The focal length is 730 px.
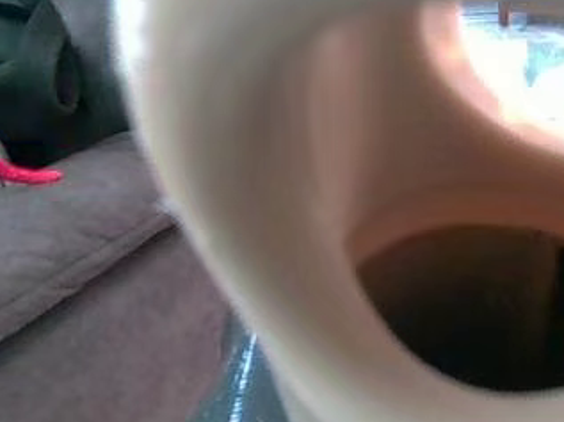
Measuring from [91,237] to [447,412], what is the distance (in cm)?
69.2

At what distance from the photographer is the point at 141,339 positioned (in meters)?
0.776

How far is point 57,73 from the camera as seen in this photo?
30.89 inches

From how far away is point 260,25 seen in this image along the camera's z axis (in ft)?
0.149

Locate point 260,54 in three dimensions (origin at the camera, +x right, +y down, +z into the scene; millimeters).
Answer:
(-1, -10, 46)

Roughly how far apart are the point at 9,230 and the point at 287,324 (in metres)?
0.678

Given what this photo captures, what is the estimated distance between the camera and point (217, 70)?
4.5 centimetres

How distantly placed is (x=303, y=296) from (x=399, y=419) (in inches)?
0.39

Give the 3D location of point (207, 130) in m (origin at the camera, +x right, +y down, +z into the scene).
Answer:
(-0.005, -0.005, 0.045)

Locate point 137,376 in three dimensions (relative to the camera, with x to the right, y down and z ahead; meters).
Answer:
(-0.154, 0.178, 0.782)

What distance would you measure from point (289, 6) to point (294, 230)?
1.4 cm

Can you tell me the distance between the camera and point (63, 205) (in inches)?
28.12

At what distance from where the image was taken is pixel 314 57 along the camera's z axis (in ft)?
0.156

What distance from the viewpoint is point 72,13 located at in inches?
31.95

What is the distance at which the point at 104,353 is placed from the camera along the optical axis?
0.738 m

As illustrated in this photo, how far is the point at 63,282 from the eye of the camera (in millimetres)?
674

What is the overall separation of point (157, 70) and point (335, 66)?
12 millimetres

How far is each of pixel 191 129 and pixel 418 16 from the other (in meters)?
0.020
